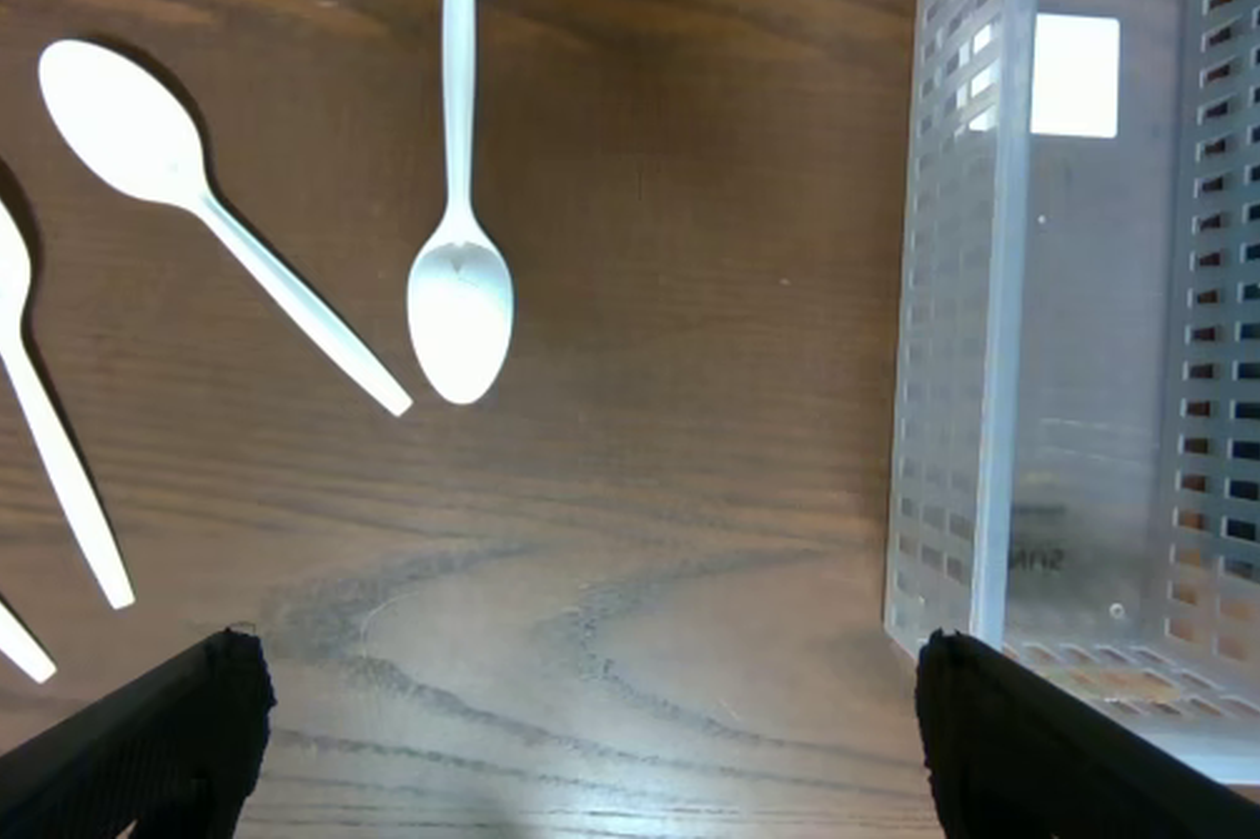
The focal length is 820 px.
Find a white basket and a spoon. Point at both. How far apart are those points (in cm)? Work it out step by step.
White basket: pixel (1138, 484), depth ≈ 30.7 cm
Spoon: pixel (123, 123), depth ≈ 28.2 cm
Gap across the image ≈ 39.3 cm
Depth gap = 30.7 - 28.2 = 2.5 cm
Distance = √(gap across the image² + depth gap²) = √(39.3² + 2.5²) = 39.4 cm
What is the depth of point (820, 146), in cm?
30.1
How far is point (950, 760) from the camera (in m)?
0.088
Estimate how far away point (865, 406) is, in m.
0.303
